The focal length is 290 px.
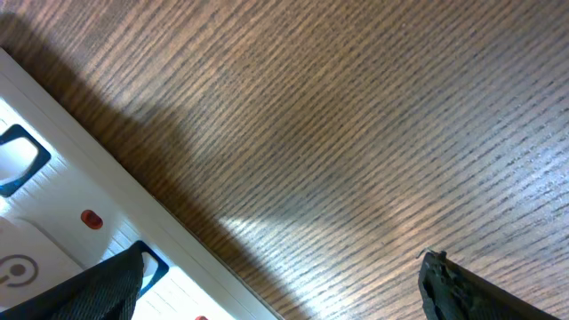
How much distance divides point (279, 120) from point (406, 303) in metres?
0.089

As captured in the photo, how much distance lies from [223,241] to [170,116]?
0.053 m

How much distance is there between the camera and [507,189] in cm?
9.6

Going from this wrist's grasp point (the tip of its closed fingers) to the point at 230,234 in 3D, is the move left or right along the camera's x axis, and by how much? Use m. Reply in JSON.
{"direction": "left", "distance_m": 0.020}

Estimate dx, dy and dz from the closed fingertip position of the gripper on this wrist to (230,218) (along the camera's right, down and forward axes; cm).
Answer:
(-2.0, -1.2, 1.9)

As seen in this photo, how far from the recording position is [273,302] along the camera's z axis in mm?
124

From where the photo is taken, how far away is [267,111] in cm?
10.0

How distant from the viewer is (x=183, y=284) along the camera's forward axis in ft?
0.335

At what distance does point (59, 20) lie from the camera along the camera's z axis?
100 millimetres

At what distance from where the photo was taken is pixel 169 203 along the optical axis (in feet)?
0.380

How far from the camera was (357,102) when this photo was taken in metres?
0.095

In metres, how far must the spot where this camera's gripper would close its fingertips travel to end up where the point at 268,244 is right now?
0.021

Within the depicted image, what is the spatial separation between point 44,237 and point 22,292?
0.066 feet

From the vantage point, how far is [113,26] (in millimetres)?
98

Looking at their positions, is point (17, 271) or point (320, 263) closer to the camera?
point (17, 271)

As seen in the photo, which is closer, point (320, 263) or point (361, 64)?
point (361, 64)

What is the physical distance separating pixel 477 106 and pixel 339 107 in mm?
43

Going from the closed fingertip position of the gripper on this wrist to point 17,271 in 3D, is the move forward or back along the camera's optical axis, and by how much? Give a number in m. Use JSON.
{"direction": "back", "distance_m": 0.018}

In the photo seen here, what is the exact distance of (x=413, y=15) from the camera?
8.5 cm

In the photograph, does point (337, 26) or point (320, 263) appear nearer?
point (337, 26)

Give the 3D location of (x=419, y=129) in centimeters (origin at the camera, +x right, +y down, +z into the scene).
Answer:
(4.5, -1.0, 9.5)

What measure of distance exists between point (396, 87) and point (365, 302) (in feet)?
0.281

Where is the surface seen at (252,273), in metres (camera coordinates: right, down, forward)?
(-0.012, 0.048, 0.120)

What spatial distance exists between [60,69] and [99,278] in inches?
3.12

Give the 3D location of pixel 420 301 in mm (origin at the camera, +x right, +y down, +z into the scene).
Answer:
(56, 57, 114)
